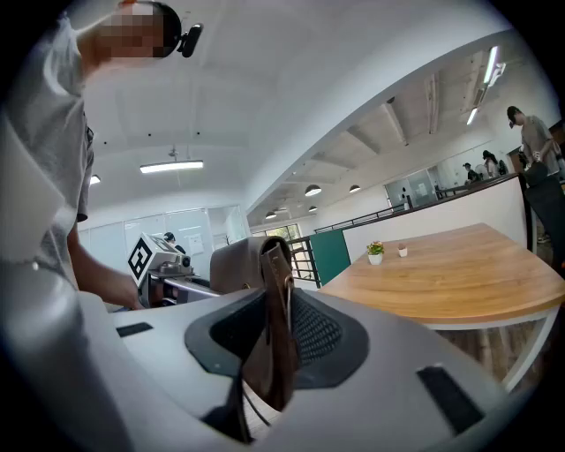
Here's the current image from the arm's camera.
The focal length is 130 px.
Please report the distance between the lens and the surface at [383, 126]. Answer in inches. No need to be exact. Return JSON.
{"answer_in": 130}
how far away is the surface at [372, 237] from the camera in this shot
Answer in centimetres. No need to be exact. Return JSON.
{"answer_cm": 125}
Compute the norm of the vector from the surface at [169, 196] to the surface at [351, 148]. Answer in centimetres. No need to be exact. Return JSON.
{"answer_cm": 631}
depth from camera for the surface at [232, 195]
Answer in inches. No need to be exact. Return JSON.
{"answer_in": 150}
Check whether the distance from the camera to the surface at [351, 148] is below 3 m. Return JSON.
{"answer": false}
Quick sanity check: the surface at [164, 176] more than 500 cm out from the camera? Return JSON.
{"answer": false}
